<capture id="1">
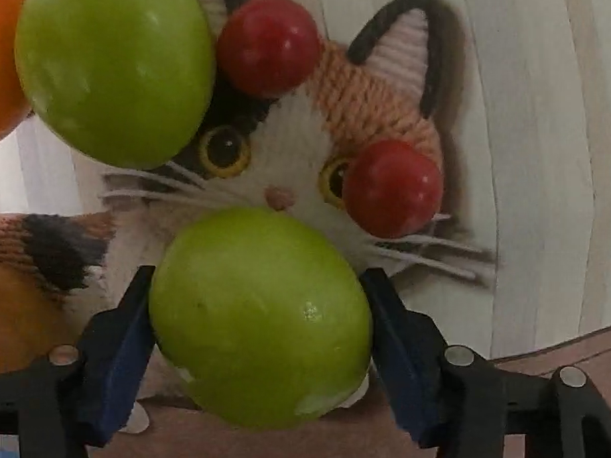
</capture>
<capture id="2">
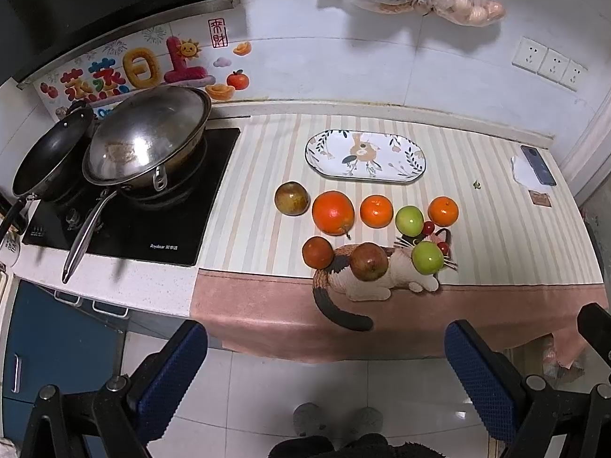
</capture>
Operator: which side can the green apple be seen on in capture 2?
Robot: right
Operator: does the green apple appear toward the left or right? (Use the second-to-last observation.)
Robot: left
